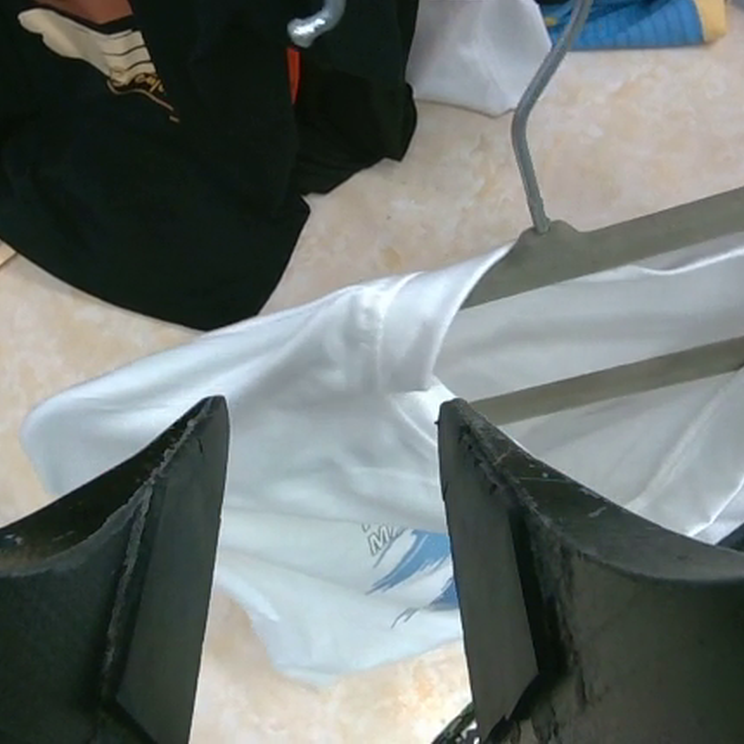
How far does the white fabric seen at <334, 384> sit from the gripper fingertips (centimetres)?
~3.1 cm
